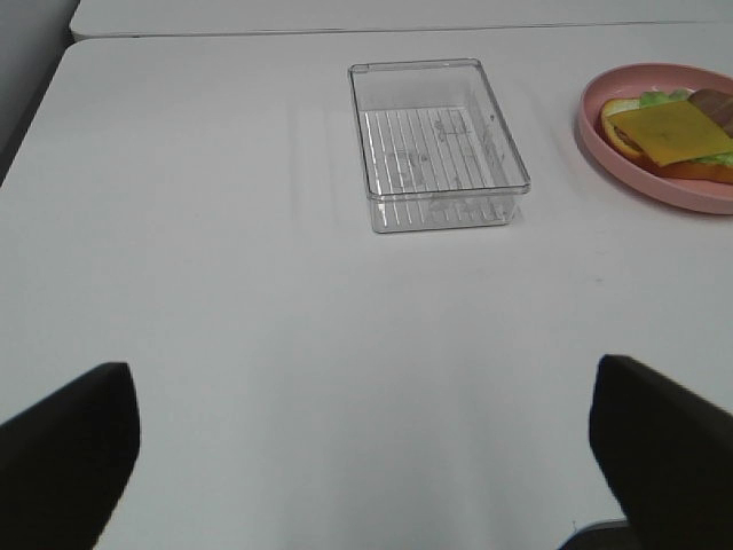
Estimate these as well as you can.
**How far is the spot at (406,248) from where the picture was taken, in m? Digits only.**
0.475

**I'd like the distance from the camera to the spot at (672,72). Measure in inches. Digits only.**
23.9

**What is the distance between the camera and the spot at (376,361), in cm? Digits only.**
40.4

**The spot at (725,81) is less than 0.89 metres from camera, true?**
Yes

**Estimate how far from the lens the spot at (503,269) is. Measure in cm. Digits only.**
46.2

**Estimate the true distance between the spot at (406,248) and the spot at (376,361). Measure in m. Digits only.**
0.111

